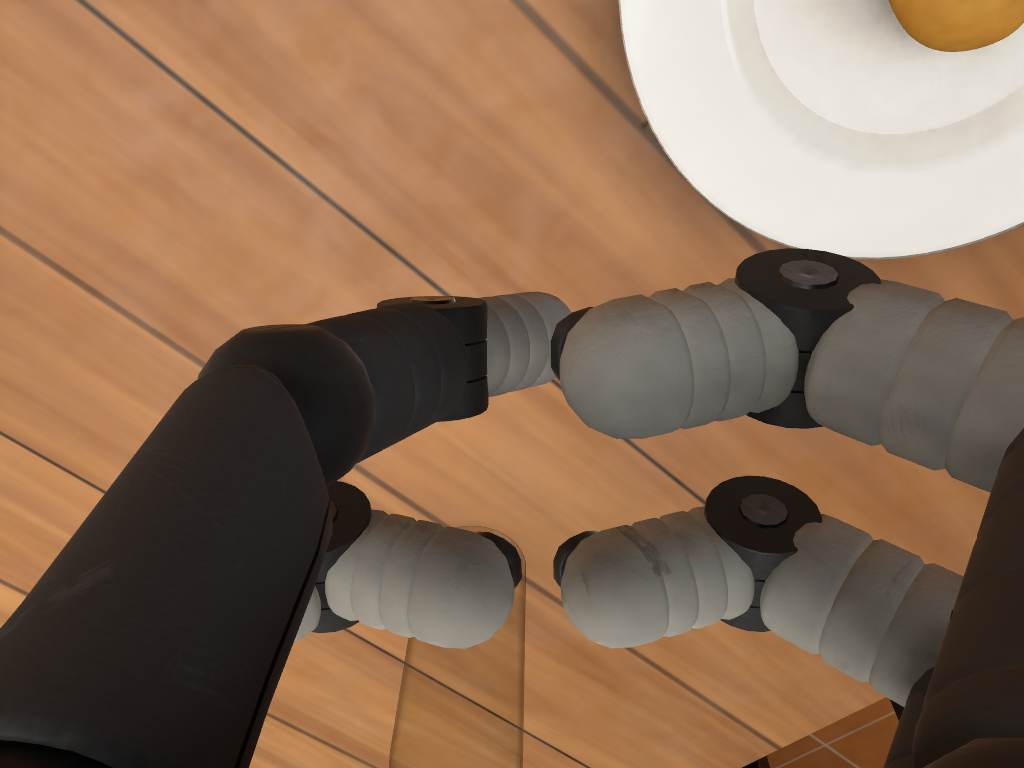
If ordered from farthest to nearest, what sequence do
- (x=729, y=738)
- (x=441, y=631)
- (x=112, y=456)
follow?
(x=729, y=738) > (x=112, y=456) > (x=441, y=631)

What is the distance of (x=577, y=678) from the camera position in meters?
0.601

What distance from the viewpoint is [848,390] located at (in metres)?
0.084

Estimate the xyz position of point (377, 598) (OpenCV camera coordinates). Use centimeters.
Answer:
(-1.8, 2.9, 10.8)

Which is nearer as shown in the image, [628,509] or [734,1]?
[734,1]

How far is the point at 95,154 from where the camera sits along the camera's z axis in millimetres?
383

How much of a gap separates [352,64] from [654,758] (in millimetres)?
579

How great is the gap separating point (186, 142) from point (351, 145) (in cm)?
7.9

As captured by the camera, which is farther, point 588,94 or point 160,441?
point 588,94

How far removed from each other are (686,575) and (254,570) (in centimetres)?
6.4

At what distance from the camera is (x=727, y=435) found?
0.468 meters

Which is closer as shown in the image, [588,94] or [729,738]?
[588,94]

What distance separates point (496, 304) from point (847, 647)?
67 mm

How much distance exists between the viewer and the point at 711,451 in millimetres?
475

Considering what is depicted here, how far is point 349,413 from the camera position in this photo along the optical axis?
0.082 m

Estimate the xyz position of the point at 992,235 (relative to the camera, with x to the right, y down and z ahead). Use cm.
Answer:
(22.7, -7.0, 37.4)

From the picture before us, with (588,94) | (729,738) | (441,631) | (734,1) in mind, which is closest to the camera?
(441,631)

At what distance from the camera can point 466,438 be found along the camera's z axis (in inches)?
18.66

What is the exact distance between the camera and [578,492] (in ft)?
1.626

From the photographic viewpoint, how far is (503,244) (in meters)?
0.403

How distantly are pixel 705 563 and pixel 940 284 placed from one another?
14.51 inches

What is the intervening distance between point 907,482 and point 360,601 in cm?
45.9

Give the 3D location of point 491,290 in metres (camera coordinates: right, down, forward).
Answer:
(-0.011, -0.049, 0.418)
